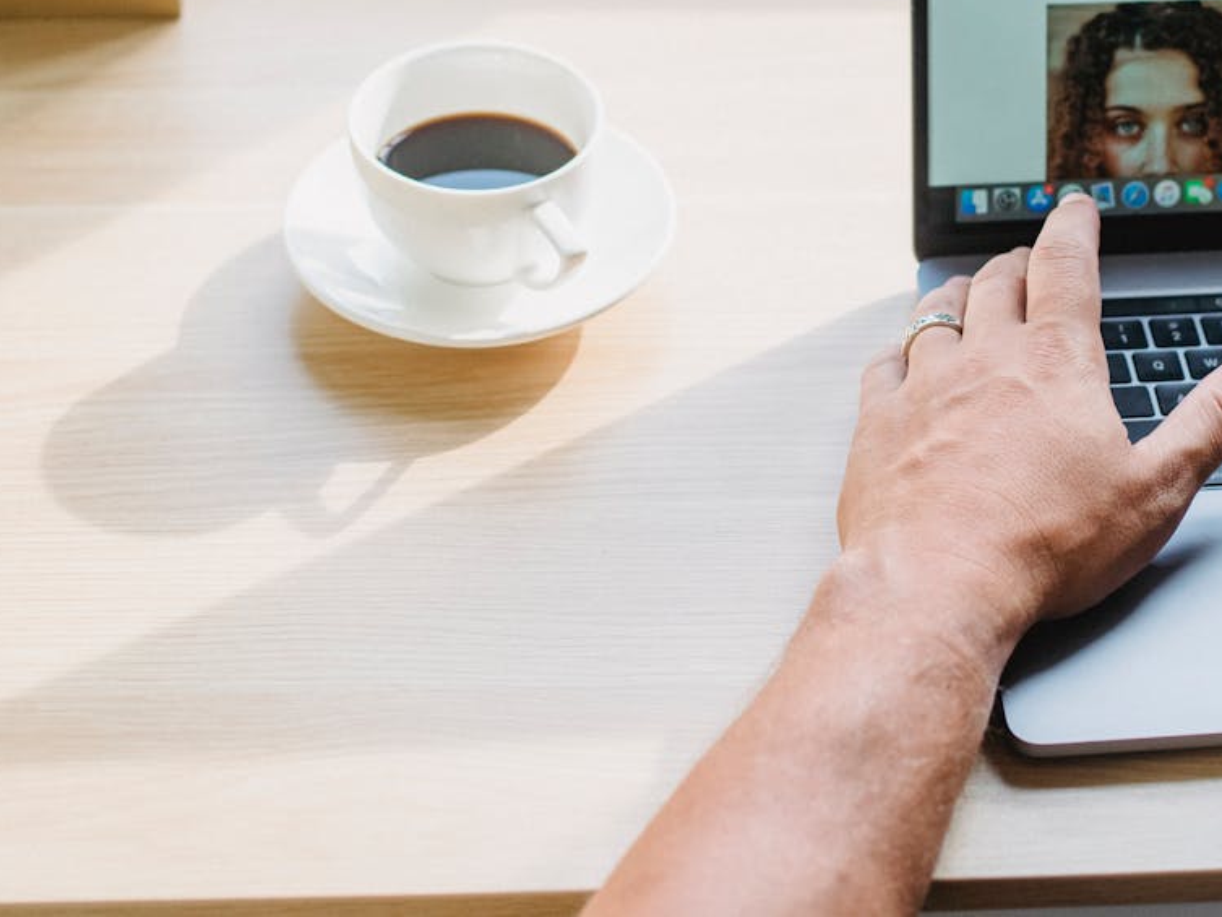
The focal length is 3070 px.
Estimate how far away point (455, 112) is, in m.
1.14
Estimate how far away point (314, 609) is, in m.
1.01
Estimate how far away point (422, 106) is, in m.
1.14
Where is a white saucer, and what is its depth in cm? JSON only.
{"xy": [458, 309], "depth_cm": 111.0}
